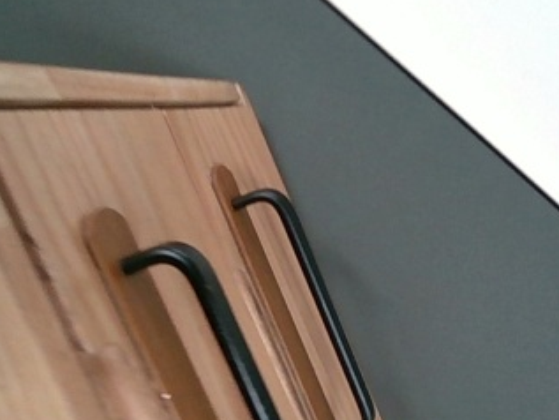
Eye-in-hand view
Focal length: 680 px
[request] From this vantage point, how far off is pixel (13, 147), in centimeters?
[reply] 24.0 centimetres
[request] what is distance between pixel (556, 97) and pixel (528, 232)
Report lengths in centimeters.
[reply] 9.5 centimetres
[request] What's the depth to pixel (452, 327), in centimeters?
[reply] 51.3 centimetres
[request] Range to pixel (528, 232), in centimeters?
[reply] 48.6 centimetres
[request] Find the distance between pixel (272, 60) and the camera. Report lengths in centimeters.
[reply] 51.8 centimetres
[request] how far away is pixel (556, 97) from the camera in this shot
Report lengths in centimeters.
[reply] 46.5 centimetres
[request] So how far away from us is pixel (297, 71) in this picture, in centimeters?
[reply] 51.4 centimetres
